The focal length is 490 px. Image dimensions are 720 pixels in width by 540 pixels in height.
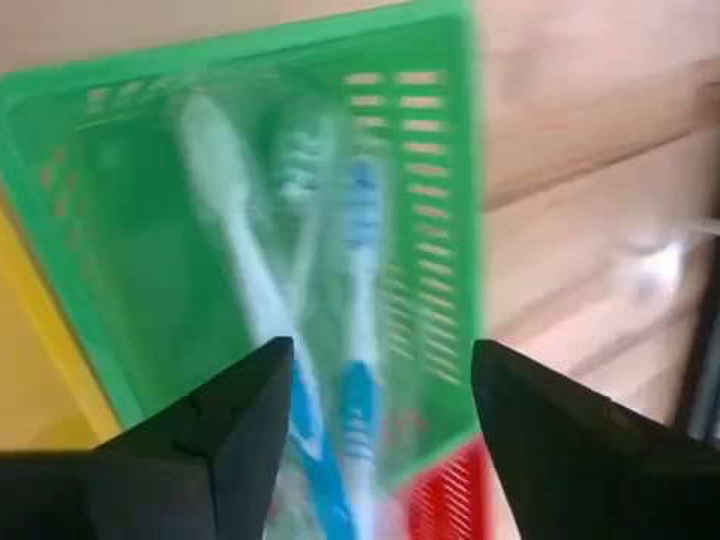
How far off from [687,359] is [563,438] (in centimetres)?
45.9

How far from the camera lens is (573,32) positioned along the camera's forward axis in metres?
0.23

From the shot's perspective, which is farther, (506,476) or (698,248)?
(698,248)

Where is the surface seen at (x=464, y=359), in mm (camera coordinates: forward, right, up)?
(180, 38, -33)

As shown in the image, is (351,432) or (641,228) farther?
(641,228)

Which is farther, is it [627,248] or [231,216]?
[627,248]

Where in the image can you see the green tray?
(231,60)

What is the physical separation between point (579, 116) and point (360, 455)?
0.663ft

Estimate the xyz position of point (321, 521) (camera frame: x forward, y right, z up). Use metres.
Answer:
(0.138, -0.011, -0.072)

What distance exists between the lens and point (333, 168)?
0.503ft

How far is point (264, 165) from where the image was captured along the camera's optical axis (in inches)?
6.28

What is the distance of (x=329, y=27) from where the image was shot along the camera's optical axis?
0.11m

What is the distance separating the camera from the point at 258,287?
0.13 metres

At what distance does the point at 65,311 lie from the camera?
9.7cm

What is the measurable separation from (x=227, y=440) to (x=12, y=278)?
59mm

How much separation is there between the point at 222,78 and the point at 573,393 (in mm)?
125

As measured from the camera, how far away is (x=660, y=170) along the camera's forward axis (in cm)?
31.0

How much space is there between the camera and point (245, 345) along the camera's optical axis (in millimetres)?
185
